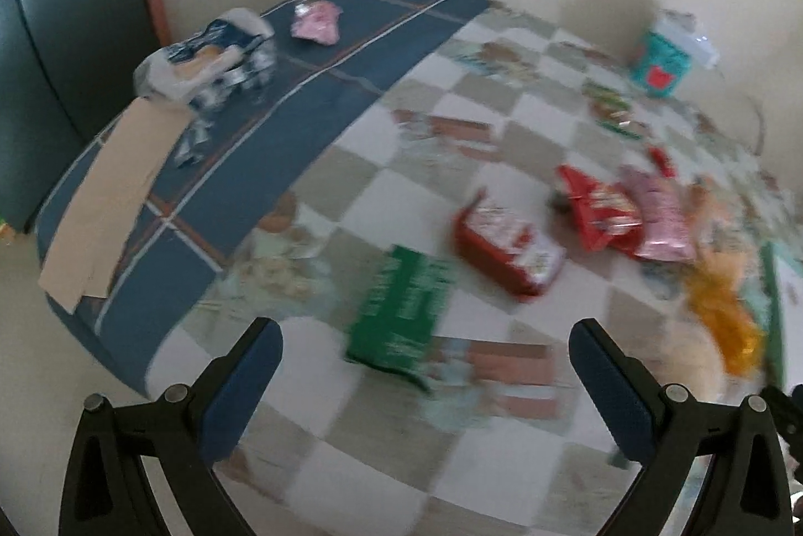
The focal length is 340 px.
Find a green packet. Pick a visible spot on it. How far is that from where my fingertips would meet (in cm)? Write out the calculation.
Where the fingertips would meet: at (423, 312), depth ≈ 13.1 cm
Green packet: at (389, 336), depth ≈ 17.0 cm
Forward = object depth − fingertip depth = 17.0 − 13.1 = 3.9 cm
Right of the fingertips ≈ -1.7 cm
Down from the fingertips ≈ 2.4 cm
Total distance = √(forward² + right² + down²) = √(3.9² + (-1.7)² + 2.4²) = 4.9 cm
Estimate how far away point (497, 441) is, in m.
0.165
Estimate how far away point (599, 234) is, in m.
0.218
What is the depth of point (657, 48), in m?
0.368
